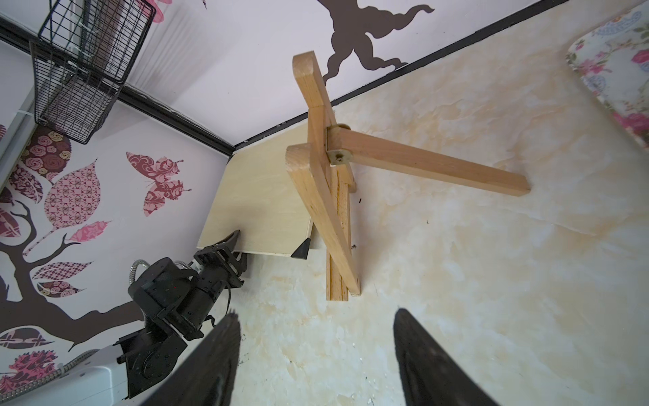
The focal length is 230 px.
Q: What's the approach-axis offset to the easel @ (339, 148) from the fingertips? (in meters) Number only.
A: 0.096
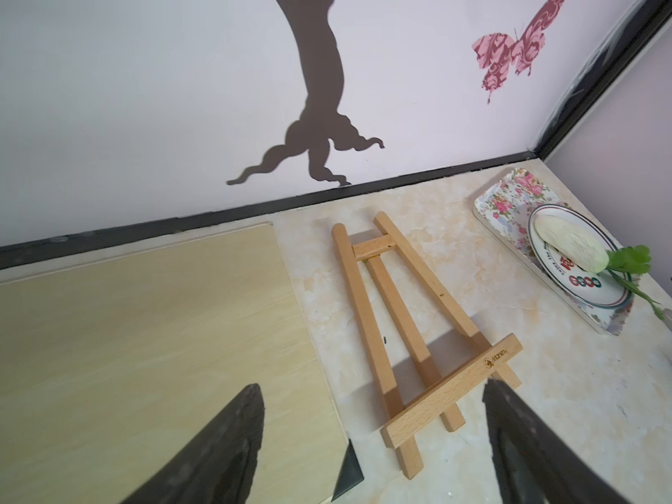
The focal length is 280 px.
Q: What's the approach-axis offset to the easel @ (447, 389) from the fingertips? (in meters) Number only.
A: 0.136
